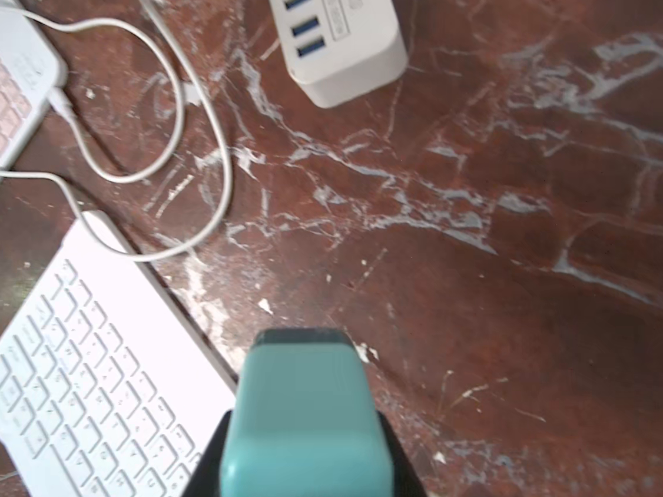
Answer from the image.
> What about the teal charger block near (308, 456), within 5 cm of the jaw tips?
Yes
